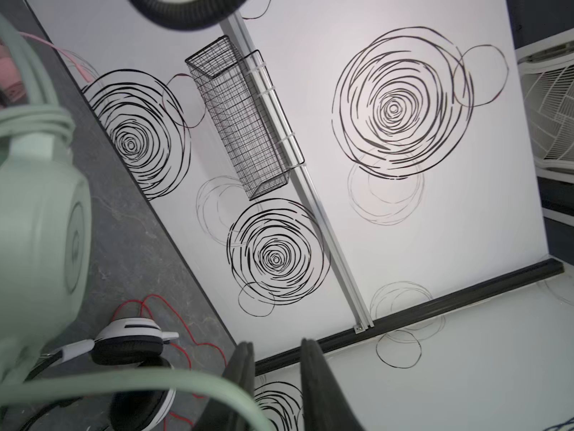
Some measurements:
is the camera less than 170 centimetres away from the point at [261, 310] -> yes
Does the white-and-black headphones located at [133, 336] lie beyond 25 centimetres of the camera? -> yes
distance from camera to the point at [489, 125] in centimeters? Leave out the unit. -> 60.4
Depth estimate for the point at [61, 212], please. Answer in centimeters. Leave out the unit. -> 11.2
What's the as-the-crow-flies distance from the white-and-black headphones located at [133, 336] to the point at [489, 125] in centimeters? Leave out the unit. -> 85.0
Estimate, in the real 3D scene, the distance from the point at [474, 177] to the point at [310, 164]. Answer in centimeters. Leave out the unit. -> 42.0
